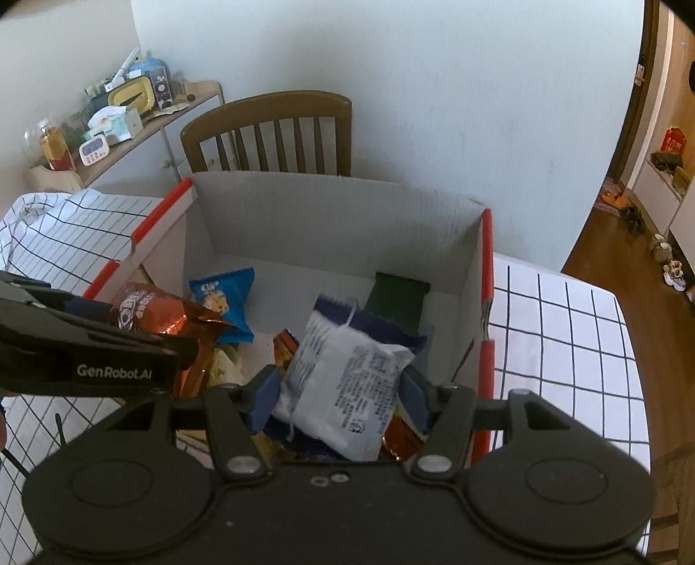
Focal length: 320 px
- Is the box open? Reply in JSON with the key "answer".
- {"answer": "yes"}
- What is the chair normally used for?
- It is normally used for sitting on.
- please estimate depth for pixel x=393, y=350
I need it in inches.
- About 5.2 inches.
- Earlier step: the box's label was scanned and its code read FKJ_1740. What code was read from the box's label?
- The code read from the label was FKJ_1740.
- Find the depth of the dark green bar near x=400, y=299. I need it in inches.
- About 11.3 inches.
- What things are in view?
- In view are a gripper, an open box of wrapped packets, a table with a checked cloth, a wooden chair, and a cabinet with various items on top.
